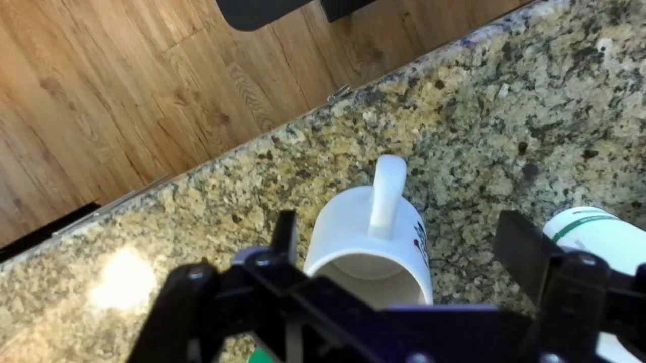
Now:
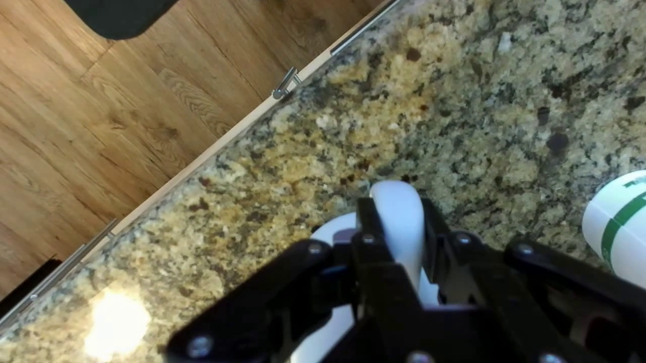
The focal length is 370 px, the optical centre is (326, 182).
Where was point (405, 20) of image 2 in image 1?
[439, 61]
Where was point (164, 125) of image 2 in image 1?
[219, 111]
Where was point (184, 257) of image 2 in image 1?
[244, 192]
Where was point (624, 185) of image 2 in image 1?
[572, 213]
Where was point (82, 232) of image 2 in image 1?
[121, 187]
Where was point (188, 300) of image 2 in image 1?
[236, 226]
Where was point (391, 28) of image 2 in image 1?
[429, 64]
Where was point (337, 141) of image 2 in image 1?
[373, 132]
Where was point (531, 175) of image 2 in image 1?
[507, 190]
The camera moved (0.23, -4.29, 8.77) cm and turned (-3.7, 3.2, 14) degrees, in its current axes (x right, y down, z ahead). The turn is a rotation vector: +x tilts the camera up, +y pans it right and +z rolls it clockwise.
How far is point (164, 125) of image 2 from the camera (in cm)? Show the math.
In image 1: (219, 111)
Lens distortion: small
Corrected for the turn = (219, 111) rotated by (3.7, -3.2, -14) degrees = (177, 116)
Parallax in x = 177 - 164 = 13 px
Pixels from centre = 177 - 326 = -149 px
Depth = (focal length × move right - pixels from centre × move ahead) / parallax = (370 × 0.23 - (-149) × 8.77) / 13 = (85.1 - (-1306.73)) / 13 = 1391.83 / 13 = 107.1 cm
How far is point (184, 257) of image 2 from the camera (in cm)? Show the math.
In image 1: (244, 192)
Lens distortion: small
Corrected for the turn = (244, 192) rotated by (3.7, -3.2, -14) degrees = (224, 191)
Parallax in y = 191 - 257 = -66 px
Pixels from centre = 191 - 182 = 9 px
Depth = (focal length × move down - pixels from centre × move ahead) / parallax = (370 × (-4.29) - 9 × 8.77) / (-66) = (-1587.3 - 78.93) / (-66) = -1666.23 / (-66) = 25.2 cm
